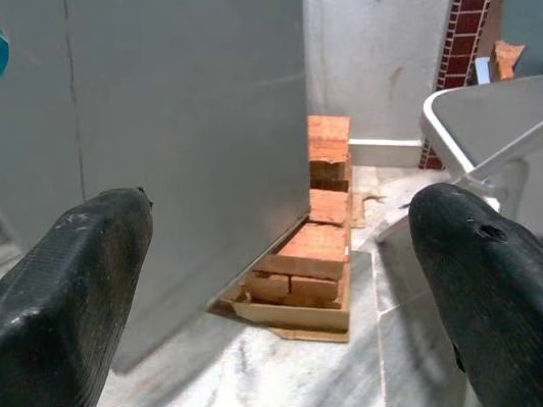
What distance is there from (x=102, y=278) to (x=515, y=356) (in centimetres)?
6.8

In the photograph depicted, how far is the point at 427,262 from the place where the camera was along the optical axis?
3.79 inches

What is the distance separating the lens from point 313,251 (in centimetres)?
80.8

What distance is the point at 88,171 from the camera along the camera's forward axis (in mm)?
407

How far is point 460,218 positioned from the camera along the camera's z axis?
8.2 cm

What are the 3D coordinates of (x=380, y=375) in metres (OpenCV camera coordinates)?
(0.207, 0.331, 0.816)

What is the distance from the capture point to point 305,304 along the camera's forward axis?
0.882 m

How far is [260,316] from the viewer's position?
0.893 m

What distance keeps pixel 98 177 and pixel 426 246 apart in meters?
0.389

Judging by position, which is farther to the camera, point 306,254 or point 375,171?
point 375,171

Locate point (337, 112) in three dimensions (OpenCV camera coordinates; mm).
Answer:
(177, -246, 1127)

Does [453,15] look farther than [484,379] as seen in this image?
Yes

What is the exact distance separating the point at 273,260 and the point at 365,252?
0.298 meters

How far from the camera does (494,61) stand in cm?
96.9

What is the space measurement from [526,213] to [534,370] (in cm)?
52.3

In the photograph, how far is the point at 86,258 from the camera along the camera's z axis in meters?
0.066

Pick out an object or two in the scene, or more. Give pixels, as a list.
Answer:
- door (132, 97)

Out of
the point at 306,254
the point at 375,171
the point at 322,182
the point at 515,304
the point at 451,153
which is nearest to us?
the point at 515,304
